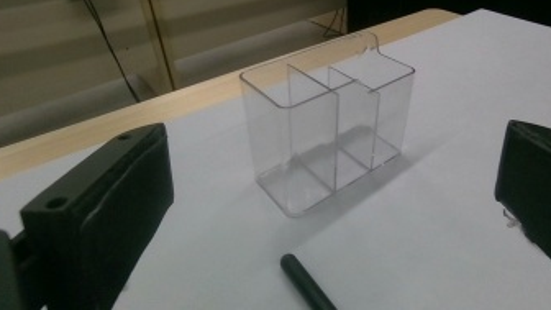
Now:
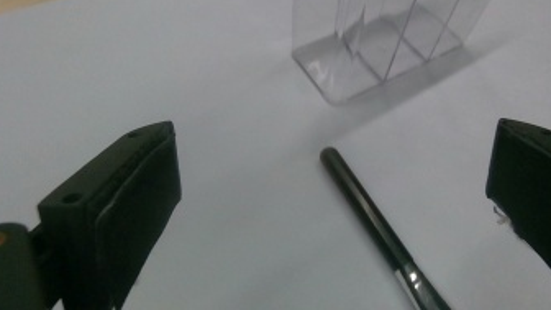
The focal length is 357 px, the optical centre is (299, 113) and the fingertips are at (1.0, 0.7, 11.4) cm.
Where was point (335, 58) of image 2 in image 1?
[289, 178]
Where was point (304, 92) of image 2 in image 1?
[267, 210]
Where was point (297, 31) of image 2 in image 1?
[257, 161]
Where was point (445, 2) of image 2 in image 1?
[366, 122]
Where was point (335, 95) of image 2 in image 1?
[293, 209]
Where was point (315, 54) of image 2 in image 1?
[274, 177]
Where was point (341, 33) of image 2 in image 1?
[290, 157]
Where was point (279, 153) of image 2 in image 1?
[245, 265]
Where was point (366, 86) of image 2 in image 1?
[320, 197]
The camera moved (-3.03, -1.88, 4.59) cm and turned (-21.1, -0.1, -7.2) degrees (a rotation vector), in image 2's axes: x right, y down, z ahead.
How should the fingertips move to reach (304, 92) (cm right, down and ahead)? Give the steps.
In image 1: (267, 210)
Lens distortion: small
Corrected for the turn = (267, 210) rotated by (21.1, 0.1, 7.2) degrees = (265, 72)
Parallax in x = 265 - 304 = -39 px
Pixels from centre = 265 - 299 = -34 px
Depth = (focal length × move right - pixels from centre × move ahead) / parallax = (357 × (-3.03) - (-34) × 4.59) / (-39) = (-1081.71 - (-156.06)) / (-39) = -925.65 / (-39) = 23.7 cm
Right of the camera = (x - centre x) × depth / focal length = (304 - 299) × 23.7 / 357 = 0.3 cm
Down from the camera = (y - centre y) × depth / focal length = (92 - 113) × 23.7 / 357 = -1.4 cm
Offset = (right, down, depth) - fingertips = (0.3, -1.4, 23.7) - (1.0, 0.7, 11.4) = (-0.7, -2.1, 12.3) cm
Between the fingers? no
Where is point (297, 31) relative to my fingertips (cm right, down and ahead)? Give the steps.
In image 1: (257, 161)
Lens distortion: small
Corrected for the turn = (257, 161) rotated by (21.1, 0.1, 7.2) degrees = (259, 22)
Parallax in x = 259 - 297 = -38 px
Pixels from centre = 259 - 299 = -40 px
Depth = (focal length × move right - pixels from centre × move ahead) / parallax = (357 × (-3.03) - (-40) × 4.59) / (-38) = (-1081.71 - (-183.6)) / (-38) = -898.11 / (-38) = 23.6 cm
Right of the camera = (x - centre x) × depth / focal length = (297 - 299) × 23.6 / 357 = -0.1 cm
Down from the camera = (y - centre y) × depth / focal length = (31 - 113) × 23.6 / 357 = -5.4 cm
Offset = (right, down, depth) - fingertips = (-0.1, -5.4, 23.6) - (1.0, 0.7, 11.4) = (-1.1, -6.1, 12.2) cm
Between the fingers? no
